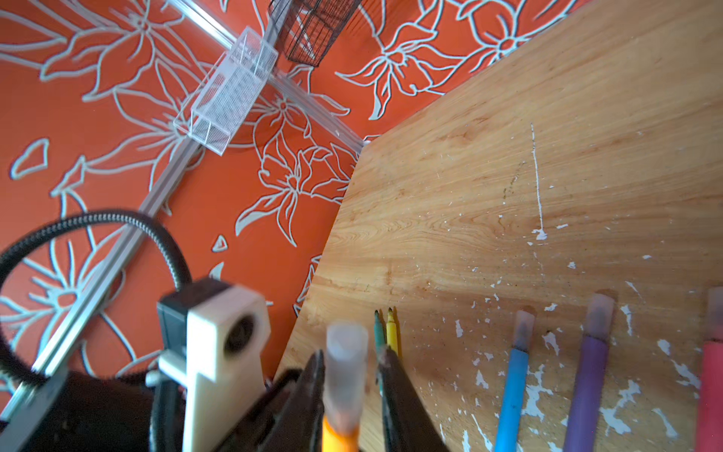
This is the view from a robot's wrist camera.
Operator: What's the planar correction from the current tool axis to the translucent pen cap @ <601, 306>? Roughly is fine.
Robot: The in-plane displacement from the gripper axis to the translucent pen cap @ <601, 306> amounts to 211 mm to the right and 70 mm down.
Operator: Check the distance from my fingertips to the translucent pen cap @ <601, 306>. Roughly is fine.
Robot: Around 242 mm to the translucent pen cap @ <601, 306>.
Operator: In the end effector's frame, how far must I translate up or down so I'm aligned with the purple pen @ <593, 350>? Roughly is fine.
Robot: The up/down move of the end effector in its own frame that lines it up with the purple pen @ <593, 350> is 93 mm down.
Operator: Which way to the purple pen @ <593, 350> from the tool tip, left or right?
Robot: Right, no doubt.
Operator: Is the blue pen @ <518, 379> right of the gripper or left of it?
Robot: The blue pen @ <518, 379>? right.
